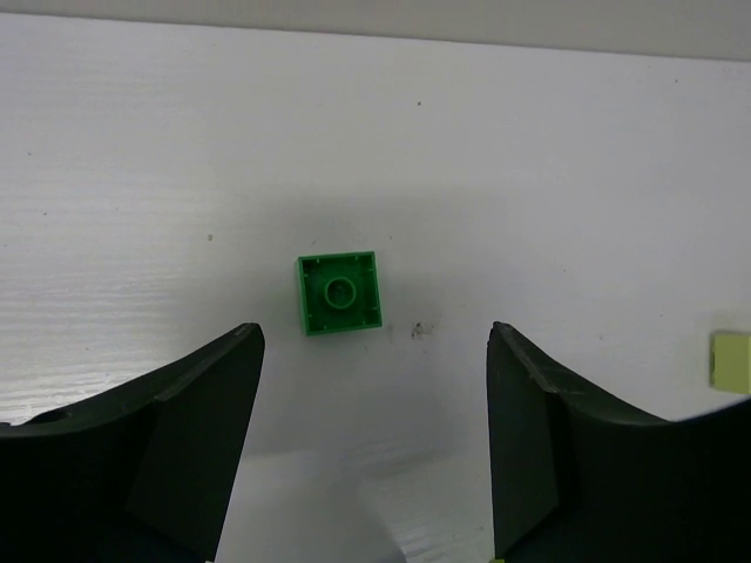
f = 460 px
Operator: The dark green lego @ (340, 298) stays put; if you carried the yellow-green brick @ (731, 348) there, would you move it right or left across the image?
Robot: Left.
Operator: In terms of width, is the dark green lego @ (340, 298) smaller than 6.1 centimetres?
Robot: Yes.
